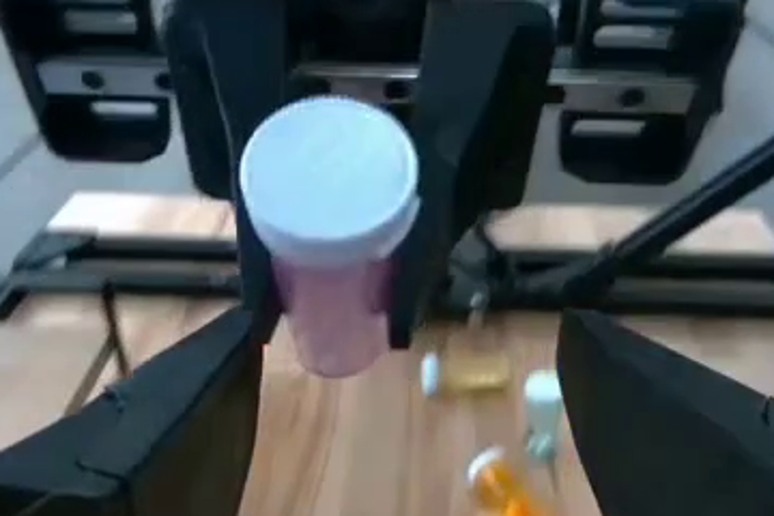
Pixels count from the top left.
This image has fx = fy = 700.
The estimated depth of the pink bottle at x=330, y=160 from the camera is 103 millimetres.
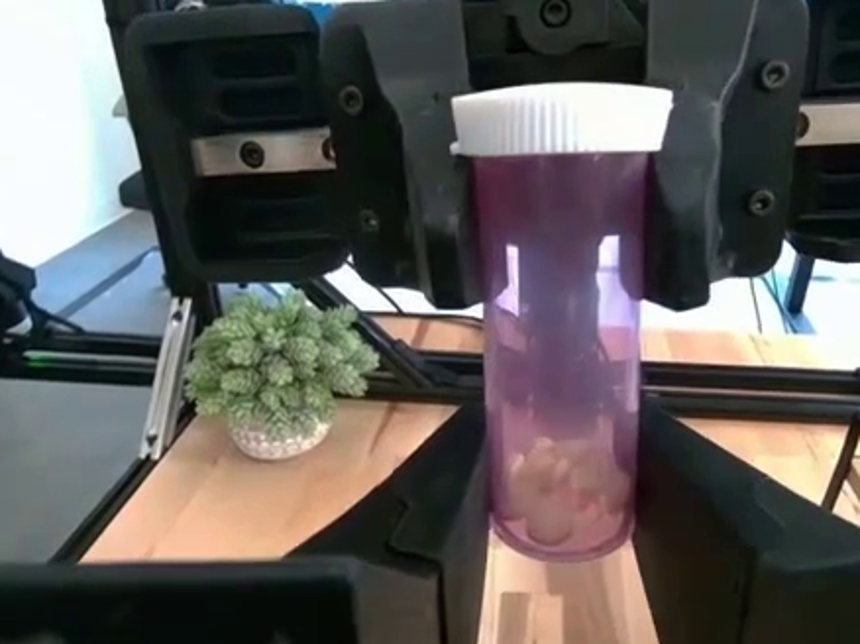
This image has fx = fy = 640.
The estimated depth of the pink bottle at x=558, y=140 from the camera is 80 millimetres.
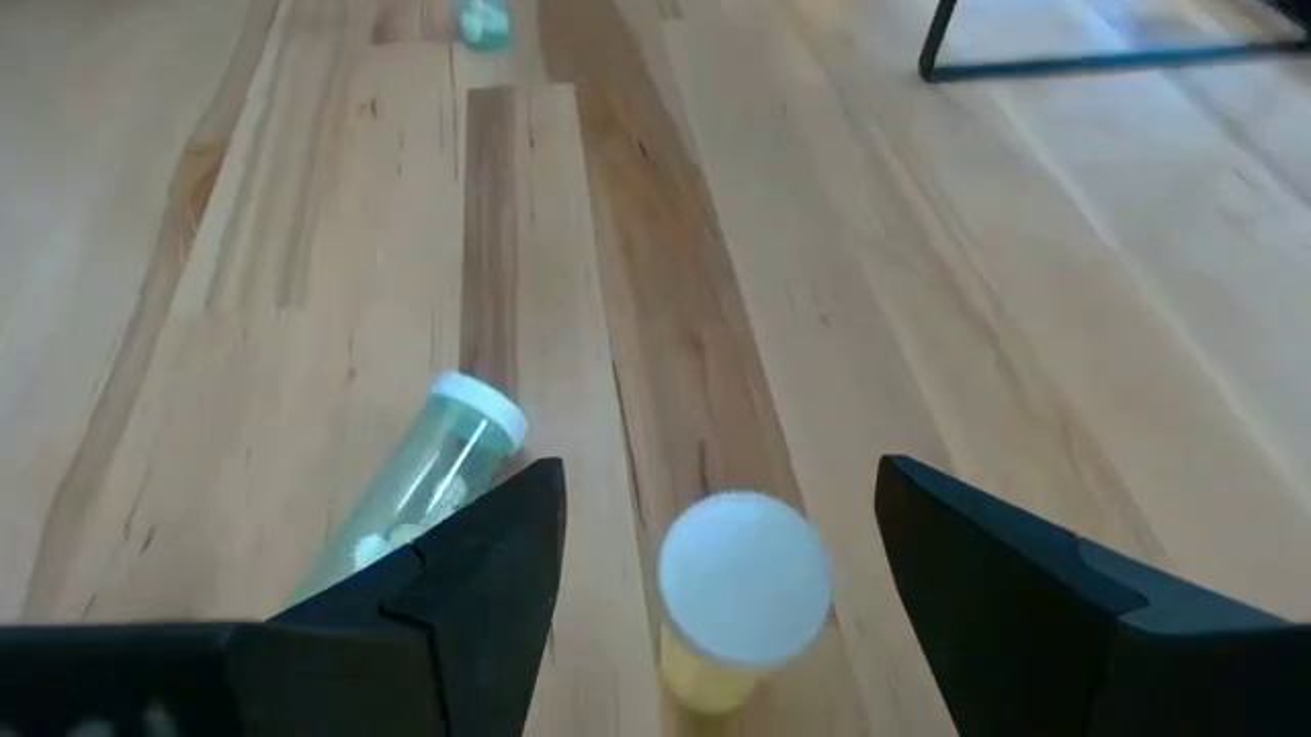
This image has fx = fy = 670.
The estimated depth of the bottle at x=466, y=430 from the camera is 159 millimetres.
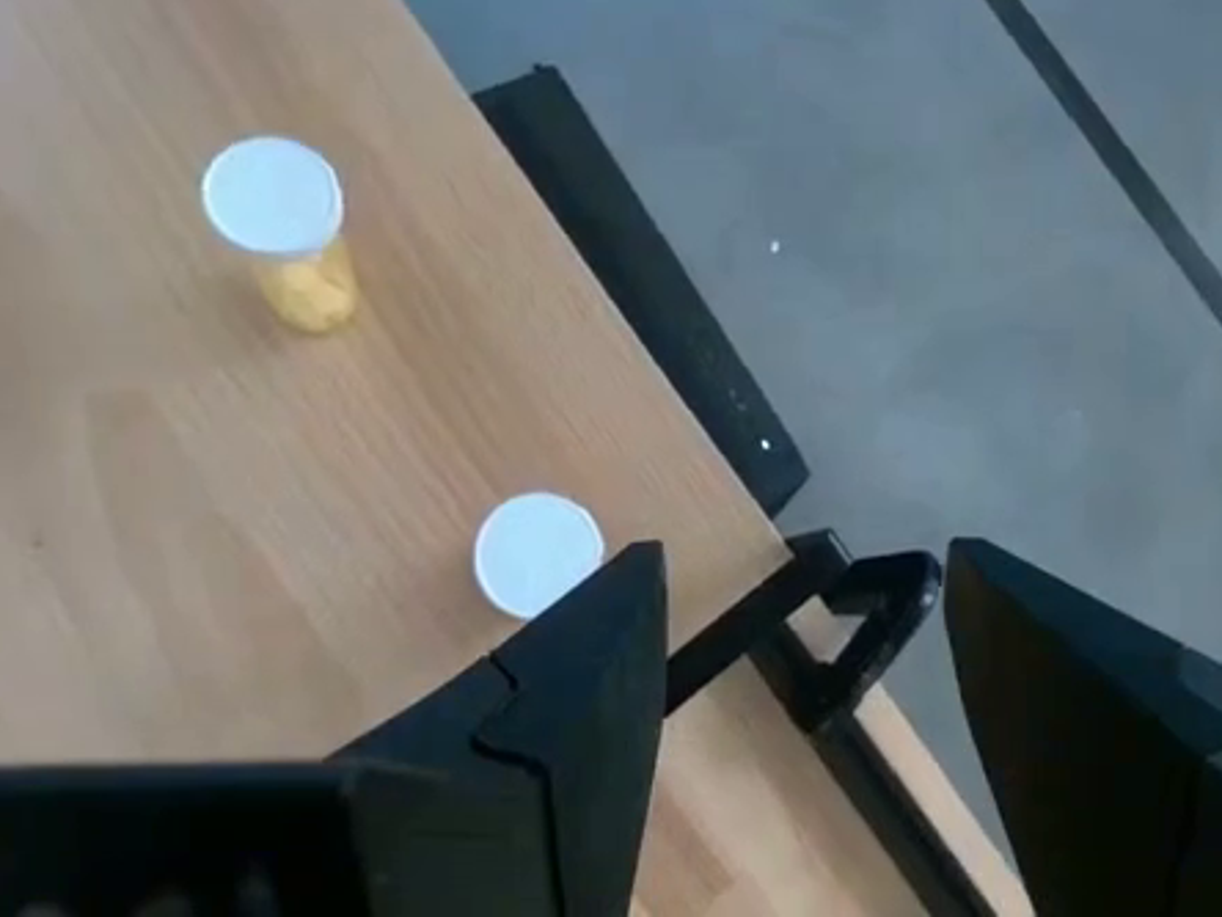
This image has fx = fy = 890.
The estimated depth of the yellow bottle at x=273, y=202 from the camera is 185 millimetres.
